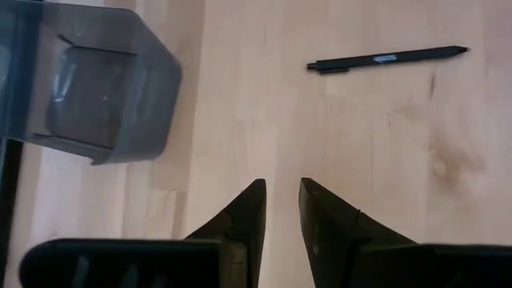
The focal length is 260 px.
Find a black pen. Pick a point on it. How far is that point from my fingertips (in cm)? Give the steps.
Where the fingertips would meet: pixel (282, 192), depth ≈ 11.0 cm
Black pen: pixel (333, 65), depth ≈ 25.9 cm
Ahead = object depth − fingertip depth = 25.9 − 11.0 = 14.9 cm
Right of the fingertips ≈ 6.5 cm
Down from the fingertips ≈ -10.1 cm
Distance = √(ahead² + right² + down²) = √(14.9² + 6.5² + (-10.1)²) = 19.1 cm
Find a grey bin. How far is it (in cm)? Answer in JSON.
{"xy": [91, 70], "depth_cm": 32.7}
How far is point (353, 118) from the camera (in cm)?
25.6
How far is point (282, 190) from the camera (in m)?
0.264
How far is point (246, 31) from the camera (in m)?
0.290
